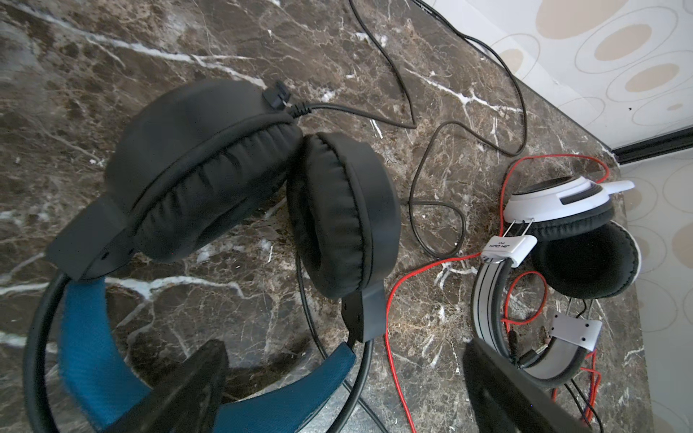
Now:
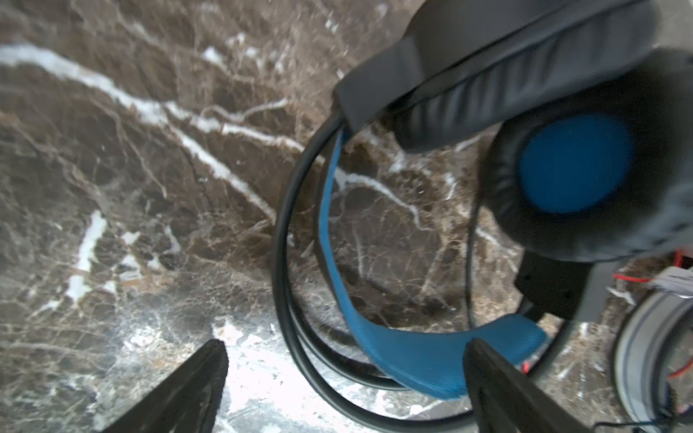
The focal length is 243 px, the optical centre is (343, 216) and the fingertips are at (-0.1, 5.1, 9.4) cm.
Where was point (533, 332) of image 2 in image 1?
[345, 359]
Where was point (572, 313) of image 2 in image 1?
[361, 335]
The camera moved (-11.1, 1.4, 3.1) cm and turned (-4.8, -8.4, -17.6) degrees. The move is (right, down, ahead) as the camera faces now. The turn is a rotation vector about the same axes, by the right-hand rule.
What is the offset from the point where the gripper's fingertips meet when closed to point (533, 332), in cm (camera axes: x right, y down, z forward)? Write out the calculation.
In image 1: (345, 359)
Lens distortion: small
Corrected for the turn = (345, 359) rotated by (4.8, 8.4, 17.6) degrees = (341, 333)
Disparity in x = 341 - 533 = -192 px
Pixels from centre = 341 - 343 = -2 px
Depth = (focal length · move right - pixels from centre · move ahead) / disparity = (243 · (-11.1) - (-2) · 3.1) / (-192) = (-2697.3 - (-6.2)) / (-192) = -2691.1 / (-192) = 14.0 cm
Right of the camera ≈ 11.0 cm
Down from the camera ≈ 6.3 cm
From the fingertips = (right, down, depth) - fingertips = (11.0, 6.3, 14.0) - (-0.1, 5.1, 9.4) = (11.1, 1.2, 4.6) cm
If I closed now, would that point be between the fingertips? no
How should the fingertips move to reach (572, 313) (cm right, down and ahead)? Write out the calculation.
In image 1: (361, 335)
Lens distortion: small
Corrected for the turn = (361, 335) rotated by (4.8, 8.4, 17.6) degrees = (362, 317)
Disparity in x = 362 - 572 = -210 px
Pixels from centre = 362 - 343 = 19 px
Depth = (focal length · move right - pixels from centre · move ahead) / disparity = (243 · (-11.1) - 19 · 3.1) / (-210) = (-2697.3 - 58.9) / (-210) = -2756.2 / (-210) = 13.1 cm
Right of the camera ≈ 12.4 cm
Down from the camera ≈ 4.9 cm
From the fingertips = (right, down, depth) - fingertips = (12.4, 4.9, 13.1) - (-0.1, 5.1, 9.4) = (12.5, -0.2, 3.7) cm
If I closed now, would that point be between the fingertips? no
